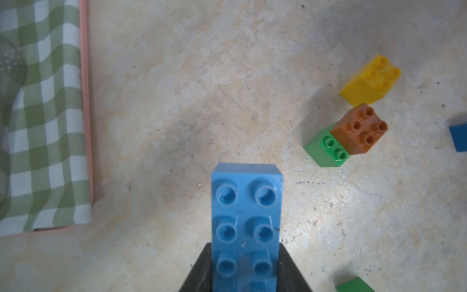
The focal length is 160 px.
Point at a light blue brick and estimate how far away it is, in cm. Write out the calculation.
Position in the image: (247, 187)
Endpoints: (211, 227), (279, 227)
Apparent size = 279 − 211 = 68 px
True size ≈ 2.8 cm
Depth = focal length × true size / apparent size = 160 × 2.8 / 68 = 6.6 cm
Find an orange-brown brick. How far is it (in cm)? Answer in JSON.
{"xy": [360, 128], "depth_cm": 14.0}
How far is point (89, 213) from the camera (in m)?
0.166
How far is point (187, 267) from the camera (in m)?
0.187
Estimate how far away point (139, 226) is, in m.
0.189
